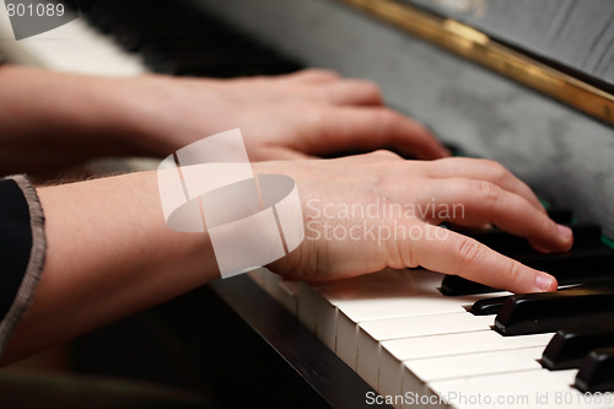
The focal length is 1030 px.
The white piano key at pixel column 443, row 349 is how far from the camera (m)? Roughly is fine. 0.38m
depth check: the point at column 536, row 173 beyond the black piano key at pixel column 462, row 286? Yep
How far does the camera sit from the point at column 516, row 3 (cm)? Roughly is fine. 52cm
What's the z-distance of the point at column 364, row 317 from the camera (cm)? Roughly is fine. 40cm
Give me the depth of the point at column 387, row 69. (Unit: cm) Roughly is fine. 62cm
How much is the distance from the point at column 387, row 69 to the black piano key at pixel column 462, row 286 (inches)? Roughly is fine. 9in
